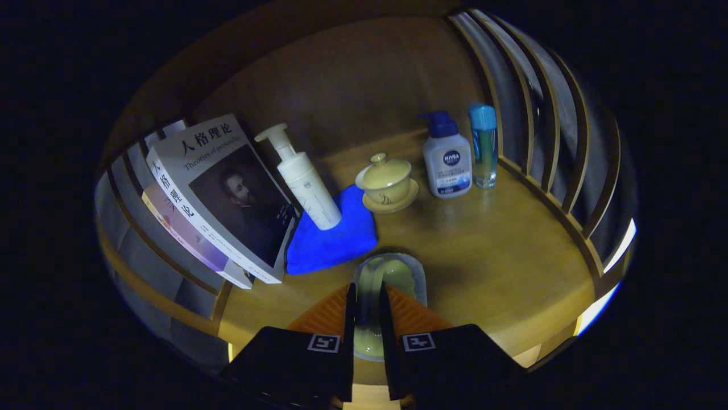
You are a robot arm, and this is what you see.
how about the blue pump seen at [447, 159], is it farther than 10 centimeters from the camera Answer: yes
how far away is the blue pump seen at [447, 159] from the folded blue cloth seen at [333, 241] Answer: 18.2 centimeters
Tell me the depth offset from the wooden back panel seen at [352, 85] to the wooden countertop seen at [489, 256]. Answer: -4.5 centimeters
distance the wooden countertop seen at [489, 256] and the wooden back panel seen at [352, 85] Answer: 30.7 centimeters
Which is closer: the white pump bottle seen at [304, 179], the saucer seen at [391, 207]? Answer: the white pump bottle
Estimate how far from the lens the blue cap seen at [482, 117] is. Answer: 15.8 centimeters
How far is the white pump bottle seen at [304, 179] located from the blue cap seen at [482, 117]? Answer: 23.2 centimeters
